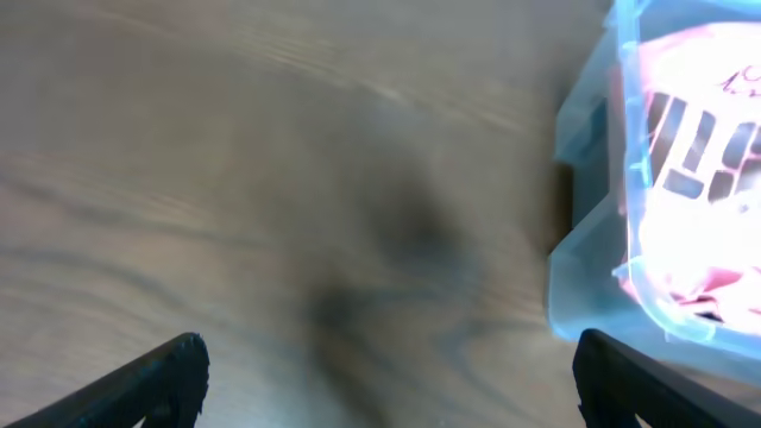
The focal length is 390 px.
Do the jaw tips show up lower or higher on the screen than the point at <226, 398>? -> Higher.
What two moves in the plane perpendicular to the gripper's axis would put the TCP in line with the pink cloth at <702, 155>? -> Right 174 mm; up 10 mm.
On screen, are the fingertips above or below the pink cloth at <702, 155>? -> Below.
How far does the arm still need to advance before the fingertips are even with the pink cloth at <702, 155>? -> 130 mm.
